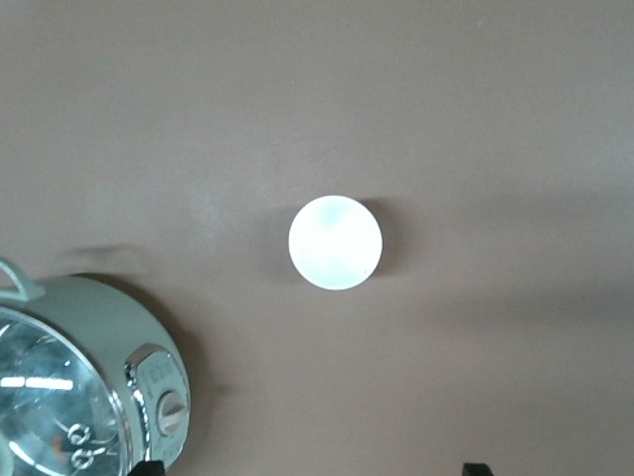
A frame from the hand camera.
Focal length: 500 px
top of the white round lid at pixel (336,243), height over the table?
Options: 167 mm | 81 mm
81 mm
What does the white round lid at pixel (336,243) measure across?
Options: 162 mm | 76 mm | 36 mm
76 mm
